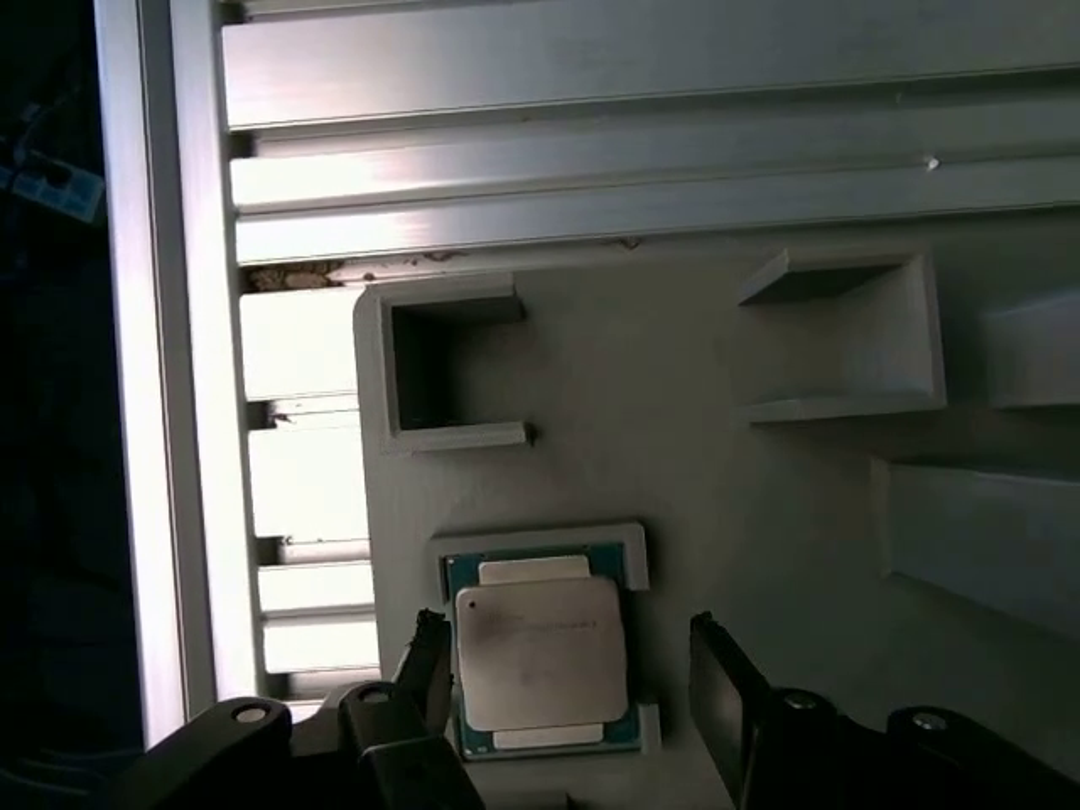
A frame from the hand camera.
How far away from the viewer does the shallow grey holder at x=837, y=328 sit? The depth of the shallow grey holder at x=837, y=328 is 18.4 cm.
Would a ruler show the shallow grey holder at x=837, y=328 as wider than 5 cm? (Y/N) N
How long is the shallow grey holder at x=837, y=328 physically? The estimated length of the shallow grey holder at x=837, y=328 is 5.1 cm.
